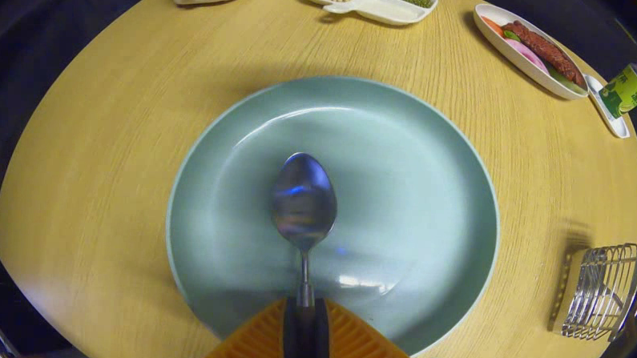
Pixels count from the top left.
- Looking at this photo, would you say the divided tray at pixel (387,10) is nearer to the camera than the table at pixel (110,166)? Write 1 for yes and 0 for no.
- 0
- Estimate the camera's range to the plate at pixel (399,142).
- ~16.9 centimeters
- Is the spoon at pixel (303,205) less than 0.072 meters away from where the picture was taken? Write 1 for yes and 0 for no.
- 0
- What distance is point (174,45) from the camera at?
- ~23.5 centimeters
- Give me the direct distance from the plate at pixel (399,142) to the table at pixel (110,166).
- ~23.1 centimeters
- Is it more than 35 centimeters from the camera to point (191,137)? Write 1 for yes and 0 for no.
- 0
